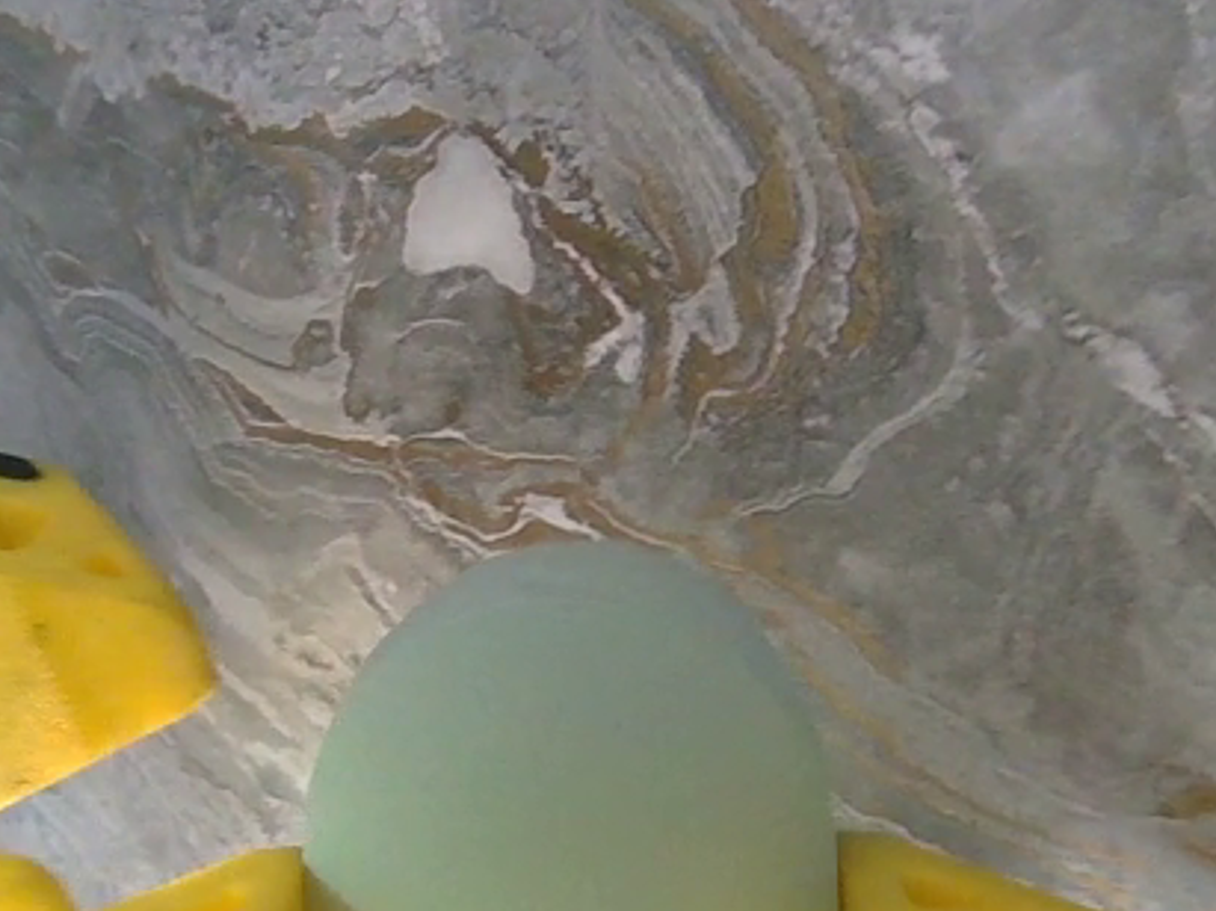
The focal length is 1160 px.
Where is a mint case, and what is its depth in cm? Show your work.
Pixel: (569, 761)
Edge pixels: (306, 859), (835, 859)
Apparent size = 835 - 306 = 529 px
True size: about 3.9 cm
Distance = focal length * true size / apparent size = 1160 * 3.9 / 529 = 8.6 cm
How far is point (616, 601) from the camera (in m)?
0.083
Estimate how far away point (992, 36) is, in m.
0.099
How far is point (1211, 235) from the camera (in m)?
0.091
